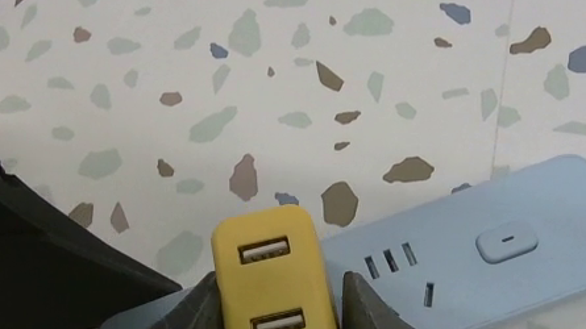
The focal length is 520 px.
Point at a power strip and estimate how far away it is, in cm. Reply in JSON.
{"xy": [485, 255], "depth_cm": 15.0}
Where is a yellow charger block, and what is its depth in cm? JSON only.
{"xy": [281, 323], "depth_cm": 12.1}
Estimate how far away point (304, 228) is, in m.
0.126
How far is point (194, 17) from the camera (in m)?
0.215
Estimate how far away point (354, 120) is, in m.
0.193
